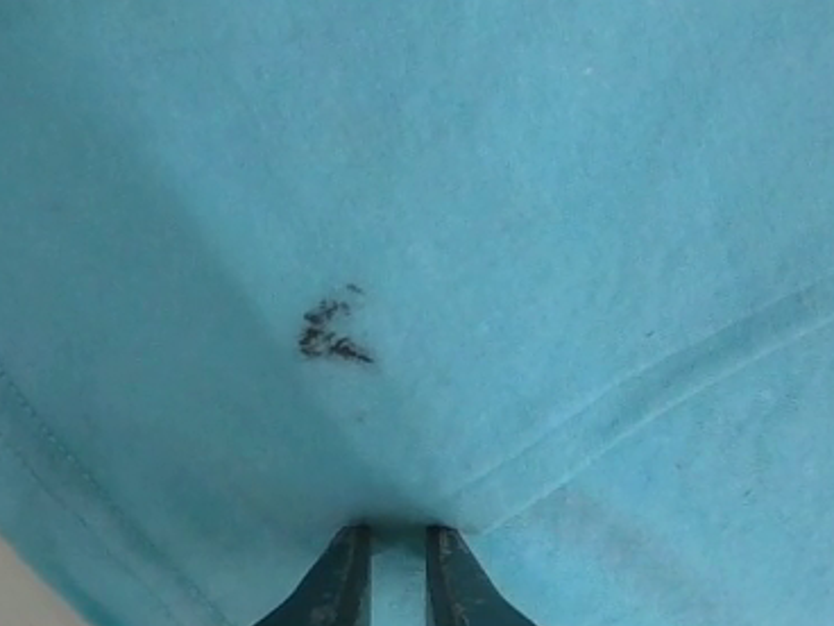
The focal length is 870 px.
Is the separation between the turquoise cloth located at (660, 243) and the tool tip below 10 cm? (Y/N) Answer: Y.
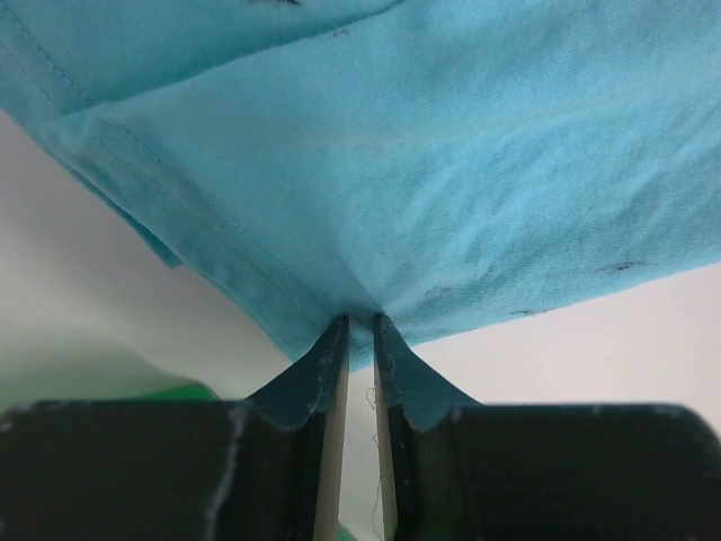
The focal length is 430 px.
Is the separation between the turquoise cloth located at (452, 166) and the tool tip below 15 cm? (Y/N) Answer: Y.
